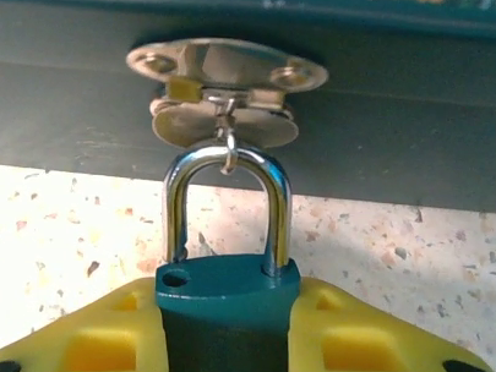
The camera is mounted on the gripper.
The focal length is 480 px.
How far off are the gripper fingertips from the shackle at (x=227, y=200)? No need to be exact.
1in
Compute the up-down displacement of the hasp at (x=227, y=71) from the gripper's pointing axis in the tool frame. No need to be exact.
2in up
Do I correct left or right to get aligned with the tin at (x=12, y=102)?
left
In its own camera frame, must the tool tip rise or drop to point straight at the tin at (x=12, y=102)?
up
